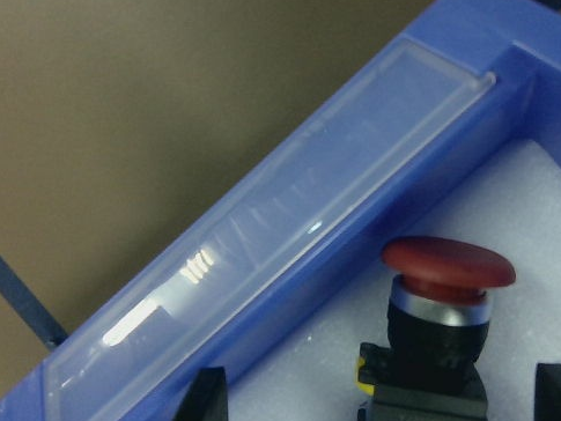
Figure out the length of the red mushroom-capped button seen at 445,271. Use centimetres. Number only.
3.6

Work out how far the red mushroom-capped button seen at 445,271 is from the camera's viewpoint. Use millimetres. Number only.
146

